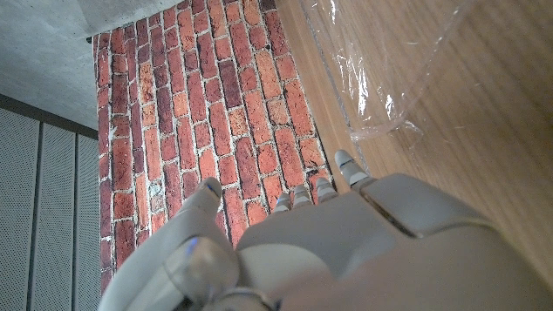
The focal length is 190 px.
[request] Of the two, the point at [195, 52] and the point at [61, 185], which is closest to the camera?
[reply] point at [195, 52]
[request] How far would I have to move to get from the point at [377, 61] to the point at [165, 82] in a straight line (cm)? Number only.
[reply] 80
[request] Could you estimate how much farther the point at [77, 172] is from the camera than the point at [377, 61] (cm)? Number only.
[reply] 103
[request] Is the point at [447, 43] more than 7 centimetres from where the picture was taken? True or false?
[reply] true
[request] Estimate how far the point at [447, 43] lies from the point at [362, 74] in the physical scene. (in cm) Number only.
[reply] 12
